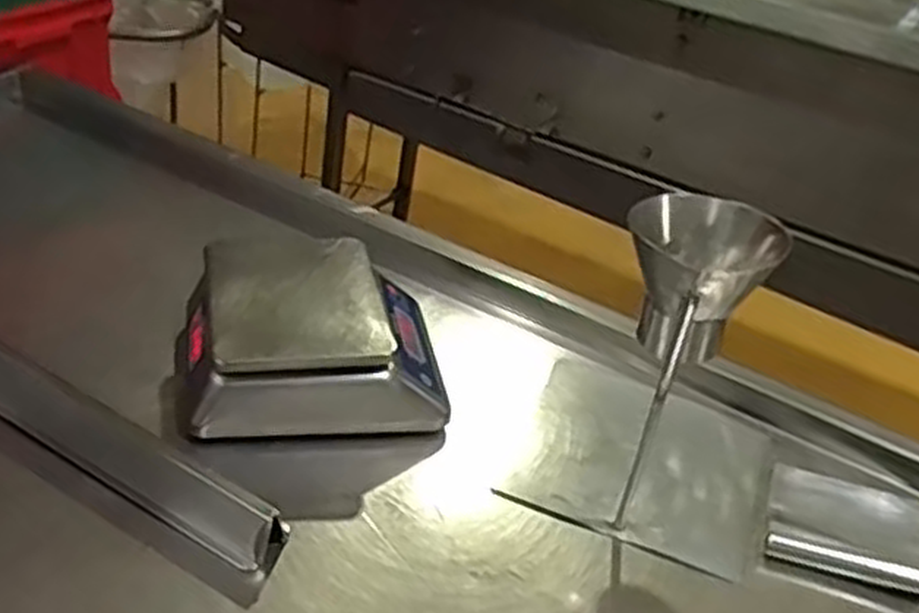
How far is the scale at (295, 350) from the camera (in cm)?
104.6
